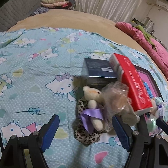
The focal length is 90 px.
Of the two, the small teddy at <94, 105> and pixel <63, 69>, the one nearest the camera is the small teddy at <94, 105>.
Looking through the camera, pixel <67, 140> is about 146 mm away.
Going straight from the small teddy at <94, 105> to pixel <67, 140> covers 93 mm.
